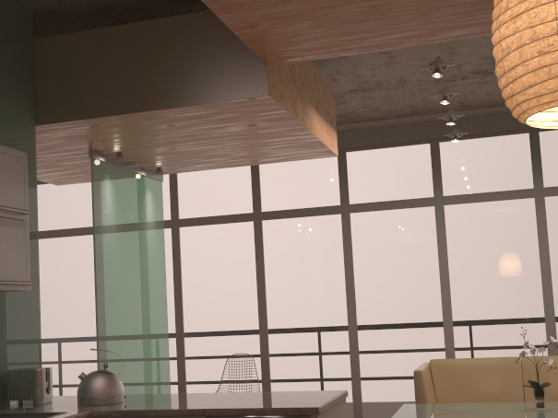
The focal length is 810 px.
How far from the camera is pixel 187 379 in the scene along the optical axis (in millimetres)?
9373

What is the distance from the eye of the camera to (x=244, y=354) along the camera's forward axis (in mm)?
9002

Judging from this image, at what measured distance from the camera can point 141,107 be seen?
501 cm

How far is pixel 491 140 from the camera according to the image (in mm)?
8781

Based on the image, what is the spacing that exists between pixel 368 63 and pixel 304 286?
121 inches

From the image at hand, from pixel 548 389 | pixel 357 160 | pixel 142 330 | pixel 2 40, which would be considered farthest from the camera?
pixel 357 160

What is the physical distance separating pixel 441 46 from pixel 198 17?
2.43 m

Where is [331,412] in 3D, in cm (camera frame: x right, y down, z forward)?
(27, 104, 413)

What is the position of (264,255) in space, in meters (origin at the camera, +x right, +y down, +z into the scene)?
(-0.17, 0.53, 9.29)

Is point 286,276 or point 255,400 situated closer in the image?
point 255,400

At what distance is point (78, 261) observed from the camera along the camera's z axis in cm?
989

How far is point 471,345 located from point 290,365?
1.97 metres

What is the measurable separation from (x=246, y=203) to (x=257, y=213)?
178mm

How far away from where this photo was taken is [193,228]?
31.3 feet

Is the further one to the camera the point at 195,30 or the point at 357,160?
the point at 357,160

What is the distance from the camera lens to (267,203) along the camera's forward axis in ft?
30.7

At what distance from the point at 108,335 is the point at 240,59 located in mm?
2380

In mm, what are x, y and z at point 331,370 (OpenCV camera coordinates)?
(576, 1785, 8954)

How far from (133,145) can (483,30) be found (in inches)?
107

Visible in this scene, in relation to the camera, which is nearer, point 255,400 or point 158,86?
point 255,400

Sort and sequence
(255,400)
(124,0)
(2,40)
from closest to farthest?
(255,400), (2,40), (124,0)

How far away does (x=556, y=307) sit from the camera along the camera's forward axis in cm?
843

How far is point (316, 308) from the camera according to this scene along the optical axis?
29.8 feet
